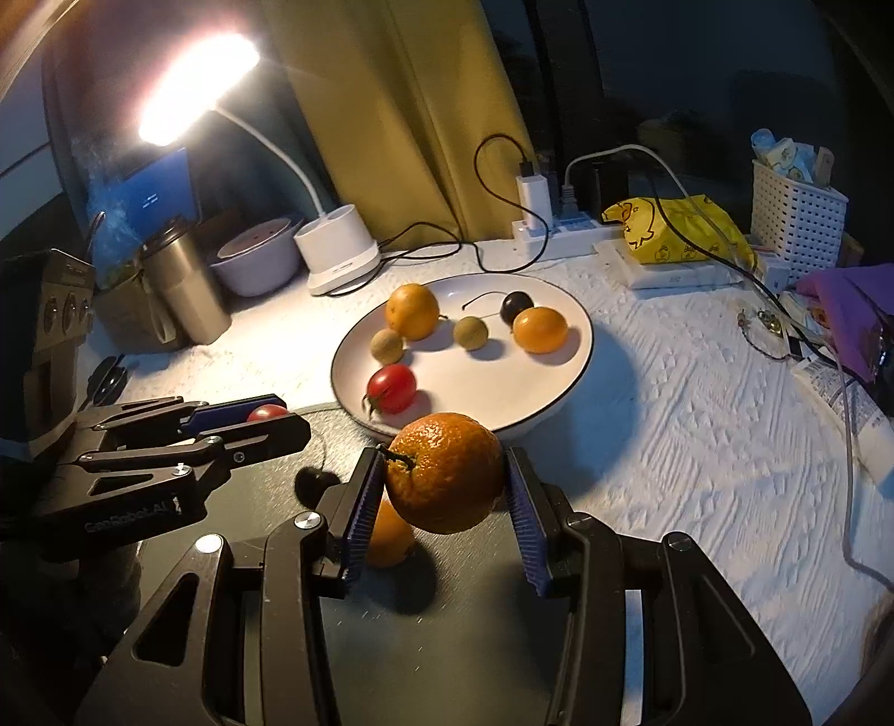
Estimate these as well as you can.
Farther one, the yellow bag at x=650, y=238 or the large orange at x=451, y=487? The yellow bag.
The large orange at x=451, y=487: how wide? About 3.9 cm.
